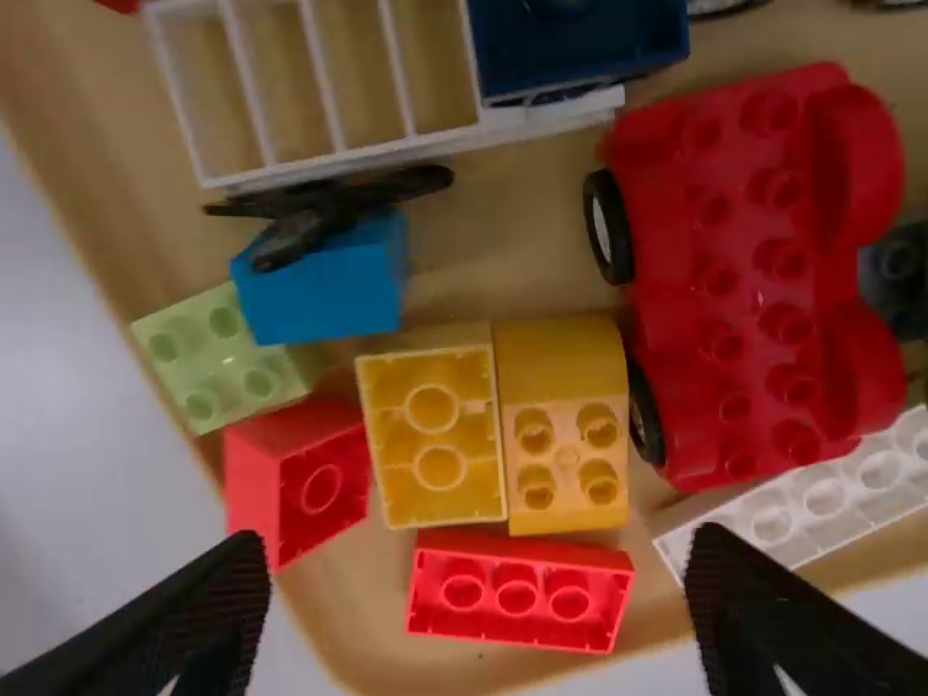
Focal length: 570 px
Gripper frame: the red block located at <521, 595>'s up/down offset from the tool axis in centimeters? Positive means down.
6.9
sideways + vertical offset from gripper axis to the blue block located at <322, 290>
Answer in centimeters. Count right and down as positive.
-3.3, -3.2
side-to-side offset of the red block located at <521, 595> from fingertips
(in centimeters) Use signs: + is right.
1.3
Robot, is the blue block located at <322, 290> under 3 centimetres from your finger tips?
no
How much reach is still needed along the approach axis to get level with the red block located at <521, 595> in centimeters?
5.2
